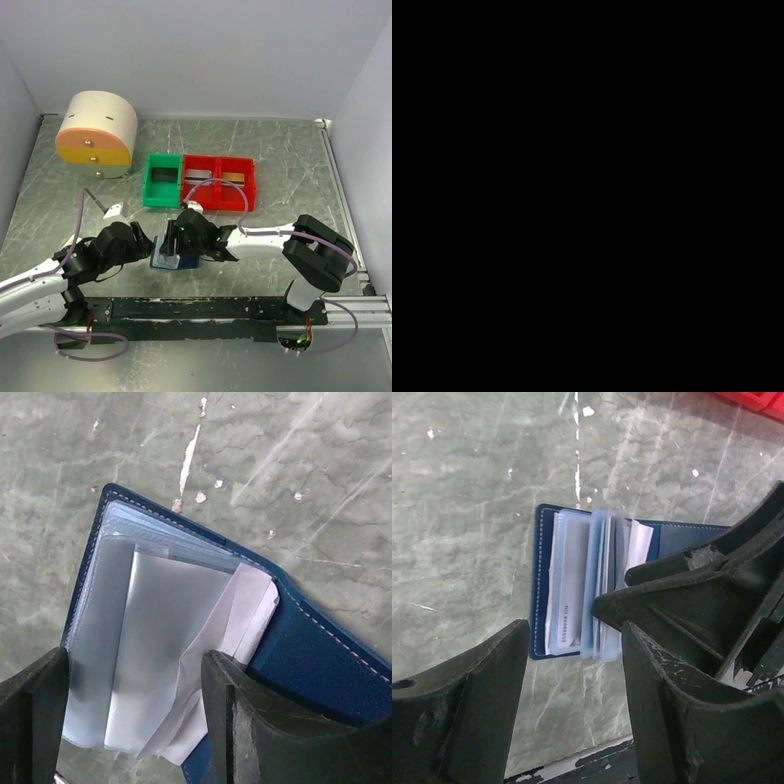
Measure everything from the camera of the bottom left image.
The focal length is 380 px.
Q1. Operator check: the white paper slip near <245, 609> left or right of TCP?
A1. right

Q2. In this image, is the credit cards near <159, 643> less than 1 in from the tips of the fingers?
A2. yes

